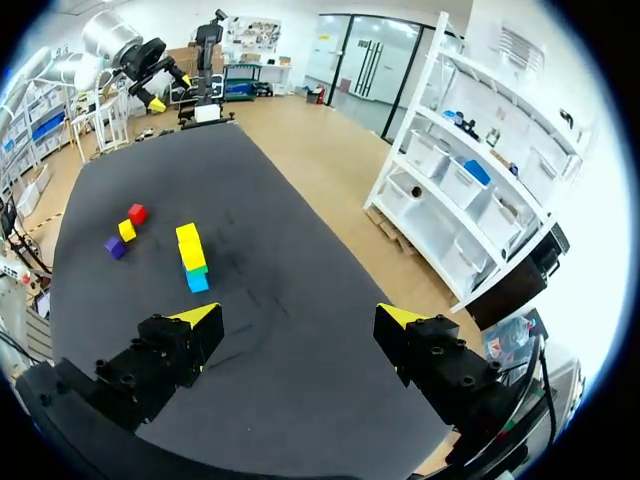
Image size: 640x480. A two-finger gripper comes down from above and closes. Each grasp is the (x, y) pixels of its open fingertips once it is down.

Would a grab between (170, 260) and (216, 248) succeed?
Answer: Yes

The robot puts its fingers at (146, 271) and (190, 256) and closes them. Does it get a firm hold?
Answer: No

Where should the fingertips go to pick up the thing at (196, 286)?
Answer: [[176, 258], [210, 250]]

